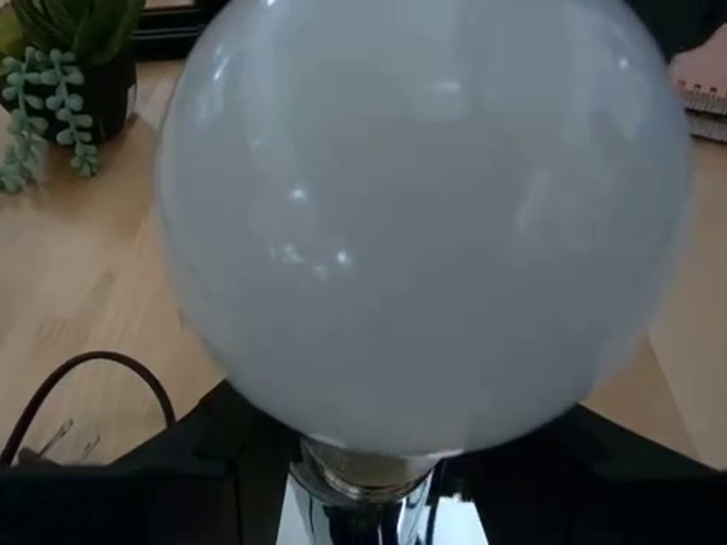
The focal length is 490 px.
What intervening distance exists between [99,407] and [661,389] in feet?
0.767

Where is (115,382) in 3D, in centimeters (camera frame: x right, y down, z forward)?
(-11.1, 4.9, 21.0)

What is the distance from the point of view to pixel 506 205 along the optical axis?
0.172ft

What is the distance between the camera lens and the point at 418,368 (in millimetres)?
55

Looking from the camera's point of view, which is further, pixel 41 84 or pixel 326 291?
pixel 41 84

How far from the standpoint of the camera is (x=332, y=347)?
2.17 inches

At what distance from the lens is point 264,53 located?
5.4 centimetres

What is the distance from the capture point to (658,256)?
0.196 ft

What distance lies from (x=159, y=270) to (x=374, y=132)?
231 millimetres

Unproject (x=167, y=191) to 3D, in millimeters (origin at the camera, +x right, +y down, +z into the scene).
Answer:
(-25, -10, 61)

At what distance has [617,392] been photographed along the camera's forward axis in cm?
20.5

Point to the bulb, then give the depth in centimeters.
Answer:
(426, 212), 5.2 centimeters

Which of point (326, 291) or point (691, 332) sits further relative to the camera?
point (691, 332)

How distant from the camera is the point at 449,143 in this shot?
0.169ft

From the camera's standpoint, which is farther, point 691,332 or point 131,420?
point 691,332

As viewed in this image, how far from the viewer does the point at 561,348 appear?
5.7 cm

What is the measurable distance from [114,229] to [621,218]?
11.09 inches

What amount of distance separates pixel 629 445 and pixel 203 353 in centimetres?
19.0
